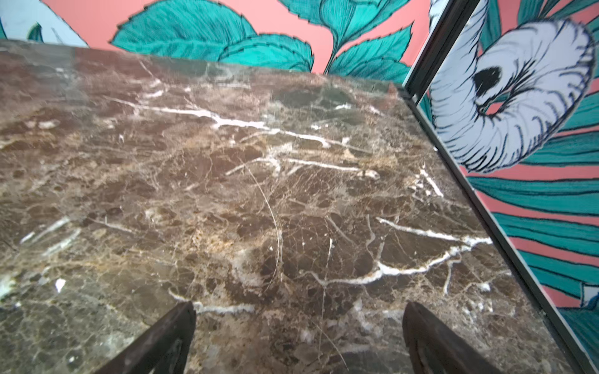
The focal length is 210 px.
Could you figure out which of the spot at pixel column 513, row 141 and the spot at pixel column 291, row 247 is farther away?
the spot at pixel column 513, row 141
What's the range from the camera to the spot at pixel column 277, row 301 (cm)?
around 15.2 centimeters
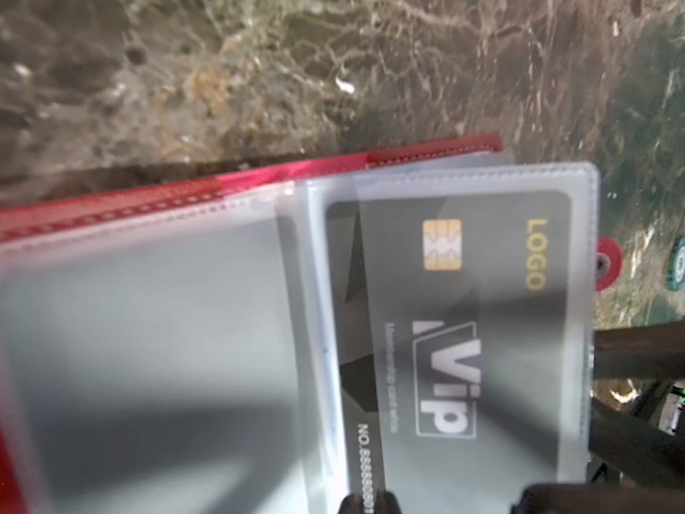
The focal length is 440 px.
Could you figure out which of the spot at pixel column 232, row 236 and the spot at pixel column 3, row 438 is farther away?
the spot at pixel column 232, row 236
What's the range from the camera to the spot at pixel column 132, row 311 (cm)?
around 8.0 centimeters
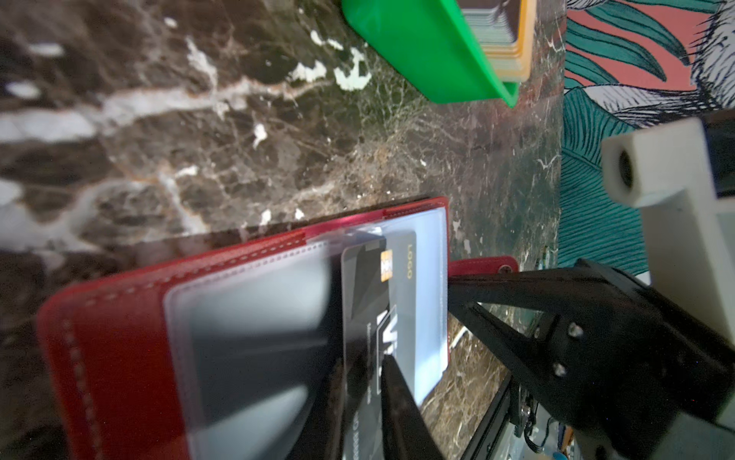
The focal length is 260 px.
Could you figure out which of the spot at pixel column 232, row 429 and the spot at pixel column 454, row 49 is farther away?
the spot at pixel column 454, row 49
What's the range from the camera to the spot at pixel column 495, row 268 (cm)?
around 17.4 centimeters
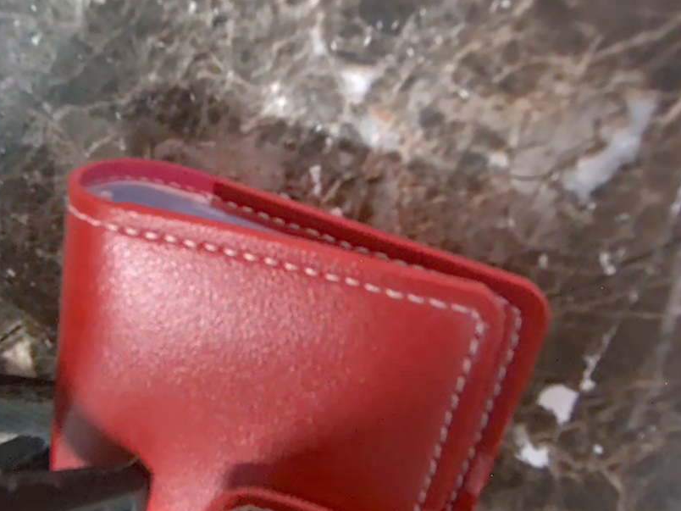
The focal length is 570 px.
Could you figure out which of the spot at pixel column 9, row 465 and the spot at pixel column 175, row 334 is farther away?
the spot at pixel column 9, row 465
What's the range from the camera to the spot at pixel column 114, row 422 (cm)?
around 9.8 centimeters
